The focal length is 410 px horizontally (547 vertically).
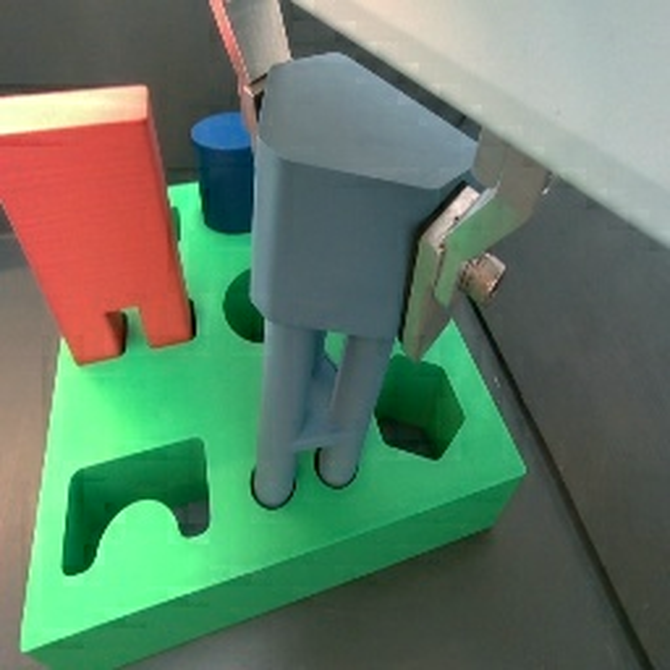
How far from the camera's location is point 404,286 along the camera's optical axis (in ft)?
0.422

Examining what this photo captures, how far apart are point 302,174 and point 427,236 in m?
0.036

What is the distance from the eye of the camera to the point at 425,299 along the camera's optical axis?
4.84 inches

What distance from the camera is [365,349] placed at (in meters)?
0.160

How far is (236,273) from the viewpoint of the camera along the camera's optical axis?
0.269m

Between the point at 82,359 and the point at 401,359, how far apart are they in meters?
0.180

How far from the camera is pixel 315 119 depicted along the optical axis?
4.87 inches

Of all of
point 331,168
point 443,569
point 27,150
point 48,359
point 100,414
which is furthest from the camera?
point 48,359

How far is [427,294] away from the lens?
0.122m

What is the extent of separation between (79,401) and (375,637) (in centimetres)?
17.9

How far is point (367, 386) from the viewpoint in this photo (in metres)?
0.172

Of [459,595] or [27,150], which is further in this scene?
[459,595]

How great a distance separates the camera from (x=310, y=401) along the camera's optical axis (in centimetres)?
19.1

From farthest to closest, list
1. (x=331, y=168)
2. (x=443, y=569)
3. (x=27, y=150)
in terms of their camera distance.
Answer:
(x=443, y=569) > (x=27, y=150) > (x=331, y=168)

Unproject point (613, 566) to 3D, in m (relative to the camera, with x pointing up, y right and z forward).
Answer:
(-0.097, 0.159, 0.225)

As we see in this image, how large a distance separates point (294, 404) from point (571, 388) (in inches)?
7.86

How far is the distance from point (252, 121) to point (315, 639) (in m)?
0.186

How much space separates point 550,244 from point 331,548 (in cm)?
23.6

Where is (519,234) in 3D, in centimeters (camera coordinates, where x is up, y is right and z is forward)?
(6.0, 15.3, 32.3)

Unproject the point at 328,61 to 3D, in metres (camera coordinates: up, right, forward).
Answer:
(0.078, 0.000, 0.153)

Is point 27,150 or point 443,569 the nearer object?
point 27,150

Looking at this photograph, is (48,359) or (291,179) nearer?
(291,179)

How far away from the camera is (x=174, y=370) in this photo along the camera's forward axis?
226 mm
